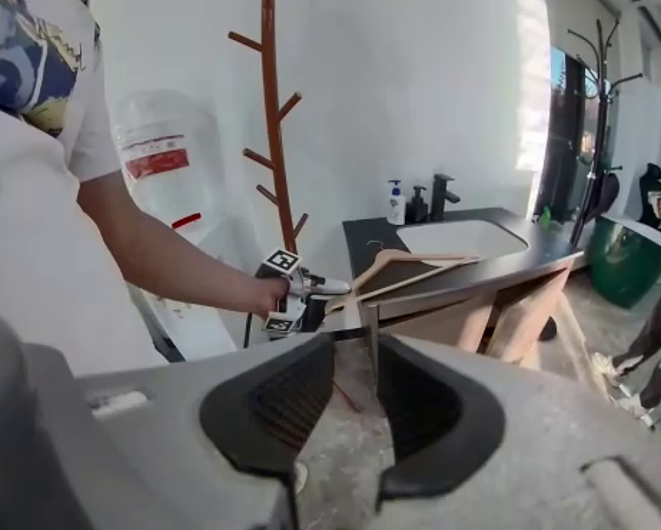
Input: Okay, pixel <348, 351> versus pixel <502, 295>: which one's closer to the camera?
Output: Pixel <502, 295>.
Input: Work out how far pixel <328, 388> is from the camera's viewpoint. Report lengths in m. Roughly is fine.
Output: ~0.11 meters.
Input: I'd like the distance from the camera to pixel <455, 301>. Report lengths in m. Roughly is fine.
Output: ~0.50 meters.
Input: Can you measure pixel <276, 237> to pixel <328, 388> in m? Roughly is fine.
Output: ~0.83 meters.
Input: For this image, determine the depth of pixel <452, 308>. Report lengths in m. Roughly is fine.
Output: ~0.52 meters.
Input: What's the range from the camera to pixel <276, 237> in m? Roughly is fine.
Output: ~0.90 meters.
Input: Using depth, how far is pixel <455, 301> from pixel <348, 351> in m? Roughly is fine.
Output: ~0.85 meters.
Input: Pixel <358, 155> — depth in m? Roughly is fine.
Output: ~0.72 meters.
